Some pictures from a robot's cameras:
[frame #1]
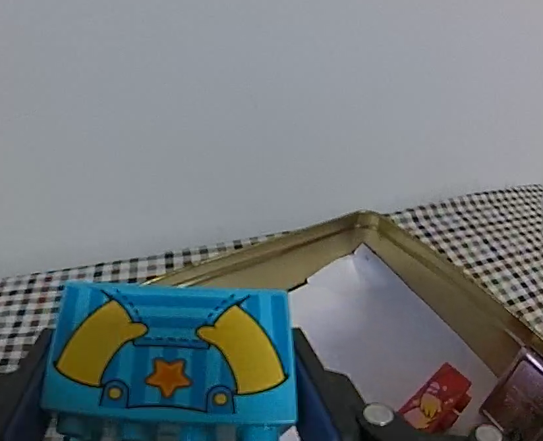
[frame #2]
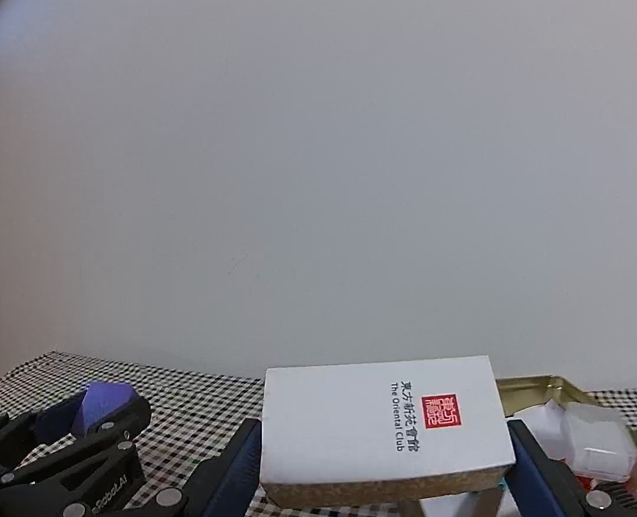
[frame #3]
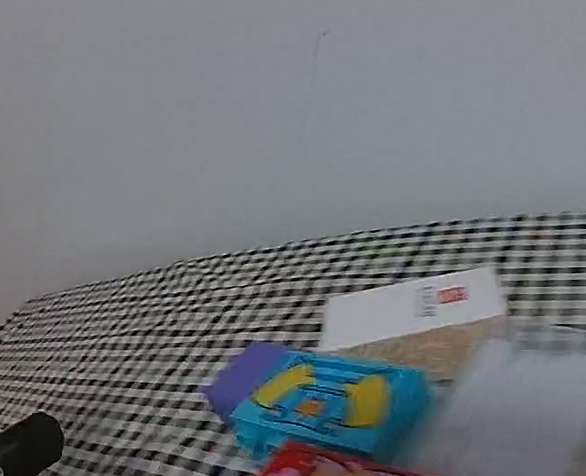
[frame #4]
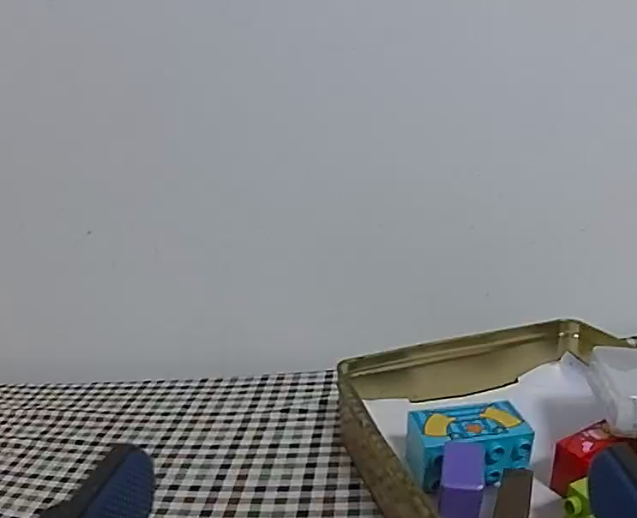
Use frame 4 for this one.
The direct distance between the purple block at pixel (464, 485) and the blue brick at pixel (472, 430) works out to 53 mm.
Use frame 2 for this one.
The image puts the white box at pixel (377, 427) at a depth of 92 mm.
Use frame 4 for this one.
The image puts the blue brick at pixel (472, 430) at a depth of 250 mm.
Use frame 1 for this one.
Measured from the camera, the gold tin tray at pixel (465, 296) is 208 mm away.
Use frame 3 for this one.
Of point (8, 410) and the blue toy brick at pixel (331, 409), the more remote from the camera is point (8, 410).
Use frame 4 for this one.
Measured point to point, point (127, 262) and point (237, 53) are 197 mm apart.
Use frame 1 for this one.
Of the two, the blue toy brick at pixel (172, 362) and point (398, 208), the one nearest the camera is the blue toy brick at pixel (172, 362).
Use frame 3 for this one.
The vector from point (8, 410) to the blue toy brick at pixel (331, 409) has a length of 329 mm.
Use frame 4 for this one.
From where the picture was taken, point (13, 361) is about 459 mm away.
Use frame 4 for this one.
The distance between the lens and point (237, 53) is 391 mm.
